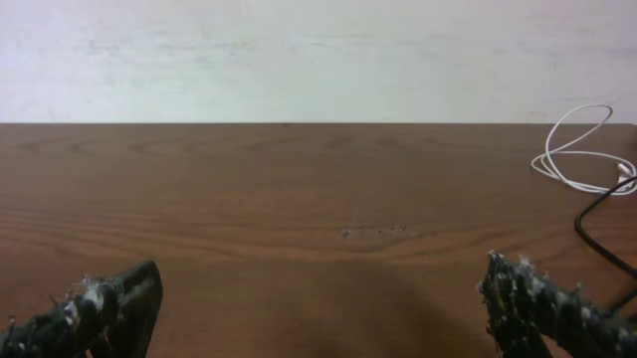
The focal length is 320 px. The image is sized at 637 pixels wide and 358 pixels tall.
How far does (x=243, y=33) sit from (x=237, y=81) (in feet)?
0.271

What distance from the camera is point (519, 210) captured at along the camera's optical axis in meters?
0.384

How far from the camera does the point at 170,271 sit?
31.5 cm

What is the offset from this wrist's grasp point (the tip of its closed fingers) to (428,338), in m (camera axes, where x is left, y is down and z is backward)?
(-0.089, 0.092, -0.158)

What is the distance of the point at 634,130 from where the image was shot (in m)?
0.560

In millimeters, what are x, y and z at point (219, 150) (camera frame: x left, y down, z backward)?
(158, -44, -530)

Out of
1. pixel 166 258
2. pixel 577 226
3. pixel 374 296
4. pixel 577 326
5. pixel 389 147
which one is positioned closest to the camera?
pixel 577 326

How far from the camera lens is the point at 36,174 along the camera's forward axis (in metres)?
0.477

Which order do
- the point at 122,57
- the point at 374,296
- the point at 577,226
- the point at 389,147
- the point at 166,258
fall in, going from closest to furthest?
the point at 374,296, the point at 166,258, the point at 577,226, the point at 389,147, the point at 122,57

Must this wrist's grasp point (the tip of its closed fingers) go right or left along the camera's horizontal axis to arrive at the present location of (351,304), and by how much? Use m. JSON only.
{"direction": "right", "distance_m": 0.032}

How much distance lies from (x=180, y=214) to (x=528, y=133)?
0.575m

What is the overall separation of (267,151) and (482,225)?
0.325 m

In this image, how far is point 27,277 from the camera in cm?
31.3

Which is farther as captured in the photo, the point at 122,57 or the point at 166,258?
the point at 122,57

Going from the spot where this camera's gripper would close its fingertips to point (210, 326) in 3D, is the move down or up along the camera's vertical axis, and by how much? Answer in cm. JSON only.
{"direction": "down", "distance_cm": 8.9}

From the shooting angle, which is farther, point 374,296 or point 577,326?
point 374,296

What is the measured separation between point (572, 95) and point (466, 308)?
1.672 ft

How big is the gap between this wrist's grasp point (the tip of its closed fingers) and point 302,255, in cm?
24.2

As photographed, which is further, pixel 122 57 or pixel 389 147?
pixel 122 57

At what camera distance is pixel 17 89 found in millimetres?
611

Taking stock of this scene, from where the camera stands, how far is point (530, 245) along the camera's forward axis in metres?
0.336

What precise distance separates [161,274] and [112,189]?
7.72 inches

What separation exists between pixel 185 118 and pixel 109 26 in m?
0.191

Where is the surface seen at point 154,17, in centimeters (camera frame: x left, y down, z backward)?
(26.8, -26.7, -53.3)

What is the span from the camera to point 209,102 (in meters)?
0.606

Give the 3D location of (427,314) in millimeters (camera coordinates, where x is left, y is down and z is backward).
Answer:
(-94, 116, -271)

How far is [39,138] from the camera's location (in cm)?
58.5
